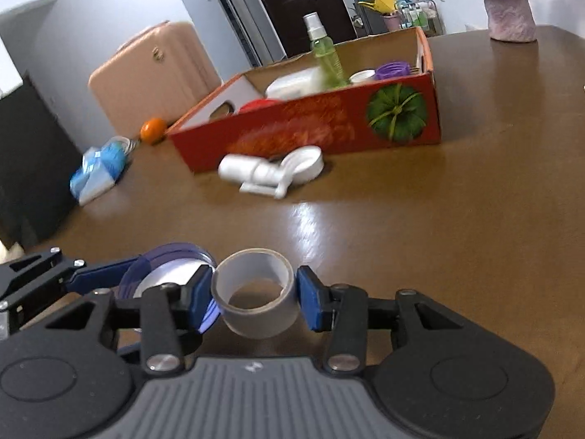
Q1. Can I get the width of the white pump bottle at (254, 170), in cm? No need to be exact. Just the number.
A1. 4

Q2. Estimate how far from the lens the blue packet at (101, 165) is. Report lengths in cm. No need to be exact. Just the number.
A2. 55

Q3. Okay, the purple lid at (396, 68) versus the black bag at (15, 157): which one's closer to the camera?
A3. purple lid

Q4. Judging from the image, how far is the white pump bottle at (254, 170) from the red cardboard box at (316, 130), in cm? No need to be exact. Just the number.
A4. 7

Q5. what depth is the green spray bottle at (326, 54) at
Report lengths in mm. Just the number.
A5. 415

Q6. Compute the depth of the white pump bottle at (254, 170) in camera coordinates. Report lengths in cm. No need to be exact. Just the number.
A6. 30

